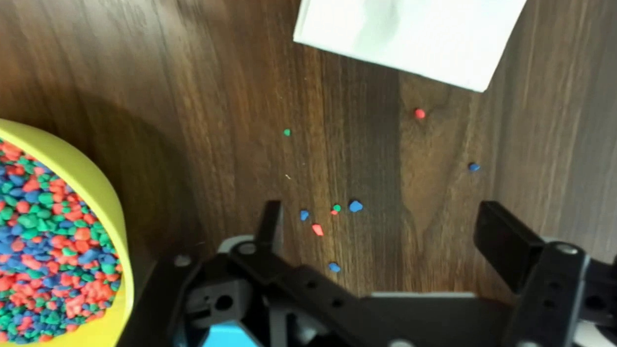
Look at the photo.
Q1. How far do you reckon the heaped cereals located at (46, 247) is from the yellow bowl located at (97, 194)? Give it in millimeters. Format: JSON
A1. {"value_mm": 52}

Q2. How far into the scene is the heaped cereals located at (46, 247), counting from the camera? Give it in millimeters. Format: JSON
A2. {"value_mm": 196}

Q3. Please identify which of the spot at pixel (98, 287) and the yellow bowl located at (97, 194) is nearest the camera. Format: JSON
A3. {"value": "yellow bowl located at (97, 194)"}

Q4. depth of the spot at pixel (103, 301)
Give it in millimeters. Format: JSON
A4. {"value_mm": 216}

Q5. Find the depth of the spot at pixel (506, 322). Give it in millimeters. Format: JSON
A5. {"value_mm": 83}

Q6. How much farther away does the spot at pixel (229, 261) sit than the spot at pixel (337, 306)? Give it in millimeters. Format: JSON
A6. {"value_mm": 30}

